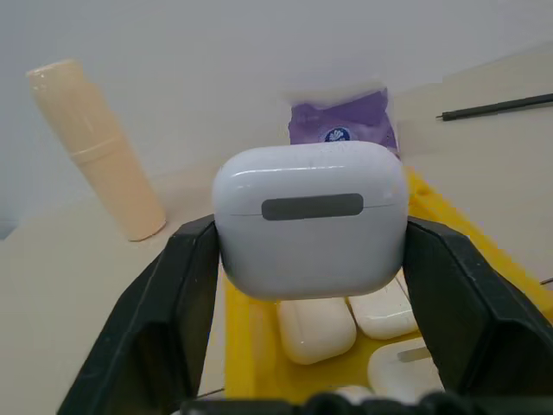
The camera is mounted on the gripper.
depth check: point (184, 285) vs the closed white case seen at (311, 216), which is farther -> The closed white case seen at (311, 216).
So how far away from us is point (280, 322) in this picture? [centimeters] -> Around 19.7 cm.
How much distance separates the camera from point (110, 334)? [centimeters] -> Around 6.1 cm.
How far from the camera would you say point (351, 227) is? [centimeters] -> Around 8.5 cm.
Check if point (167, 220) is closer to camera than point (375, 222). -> No.
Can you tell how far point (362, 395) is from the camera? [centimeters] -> Around 14.5 cm.
